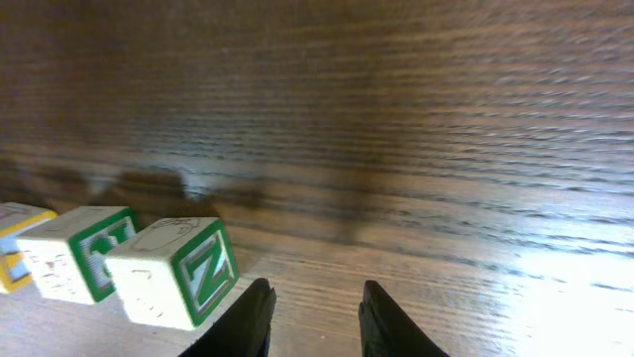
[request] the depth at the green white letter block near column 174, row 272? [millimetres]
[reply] About 102 millimeters.
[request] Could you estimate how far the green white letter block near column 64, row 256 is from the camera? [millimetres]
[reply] About 117 millimeters.
